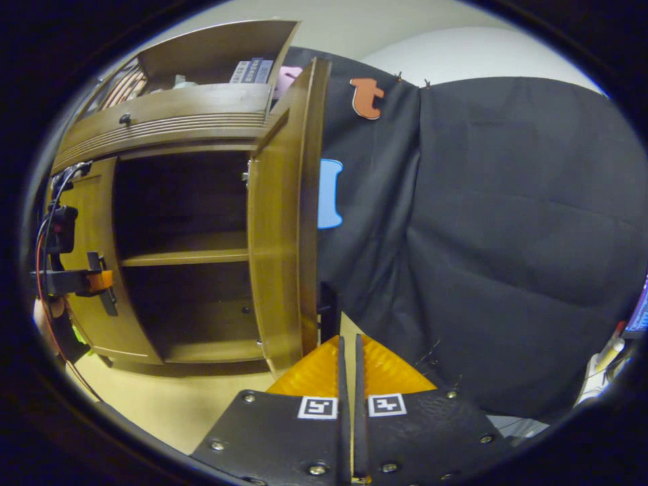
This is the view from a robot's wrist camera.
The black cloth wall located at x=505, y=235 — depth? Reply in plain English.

559 millimetres from the camera.

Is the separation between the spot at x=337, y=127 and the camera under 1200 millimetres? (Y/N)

Y

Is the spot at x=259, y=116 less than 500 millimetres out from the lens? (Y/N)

Y

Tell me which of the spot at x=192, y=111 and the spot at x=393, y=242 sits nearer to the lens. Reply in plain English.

The spot at x=192, y=111 is the nearer one.

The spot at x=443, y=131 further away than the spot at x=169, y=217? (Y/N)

Y

